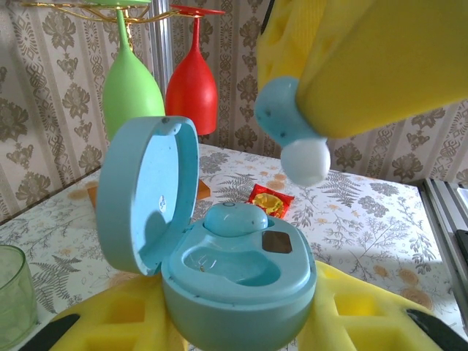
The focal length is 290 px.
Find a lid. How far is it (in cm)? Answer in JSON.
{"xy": [147, 198], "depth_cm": 7.7}
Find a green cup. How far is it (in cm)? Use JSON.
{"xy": [13, 293], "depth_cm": 28.4}
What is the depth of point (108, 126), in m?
0.372
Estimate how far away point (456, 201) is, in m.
0.606
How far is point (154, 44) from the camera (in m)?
0.759
